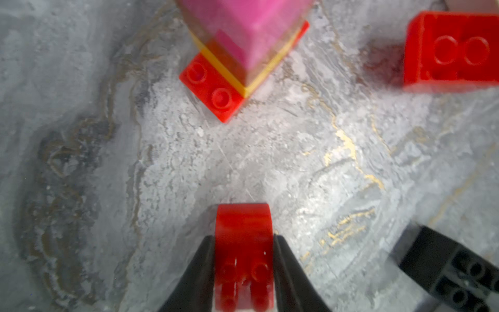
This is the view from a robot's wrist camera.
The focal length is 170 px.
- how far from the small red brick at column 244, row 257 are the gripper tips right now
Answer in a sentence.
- Distance from the claw tips to the small red brick at column 244, row 257 is estimated at 0.9 cm.
